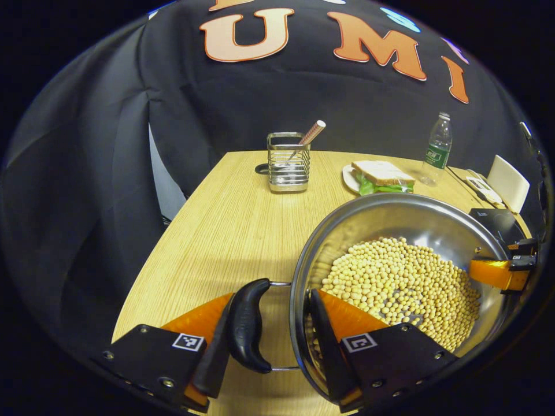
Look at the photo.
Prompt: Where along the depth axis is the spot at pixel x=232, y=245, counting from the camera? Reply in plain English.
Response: From the viewpoint of this photo, the spot at pixel x=232, y=245 is 0.214 meters away.

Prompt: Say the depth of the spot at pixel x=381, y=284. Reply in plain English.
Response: From where the picture was taken, the spot at pixel x=381, y=284 is about 0.154 meters away.

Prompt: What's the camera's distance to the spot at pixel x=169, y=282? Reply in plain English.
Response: Looking through the camera, the spot at pixel x=169, y=282 is about 0.162 meters away.

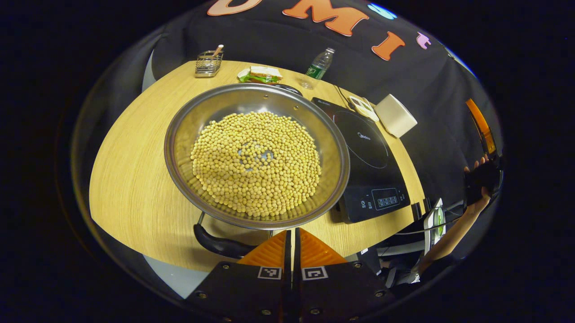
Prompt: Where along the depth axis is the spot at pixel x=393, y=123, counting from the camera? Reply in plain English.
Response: From the viewpoint of this photo, the spot at pixel x=393, y=123 is 0.508 meters away.

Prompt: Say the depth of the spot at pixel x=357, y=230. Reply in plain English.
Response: From where the picture was taken, the spot at pixel x=357, y=230 is about 0.246 meters away.

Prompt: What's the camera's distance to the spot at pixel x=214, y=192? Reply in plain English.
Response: Looking through the camera, the spot at pixel x=214, y=192 is about 0.174 meters away.

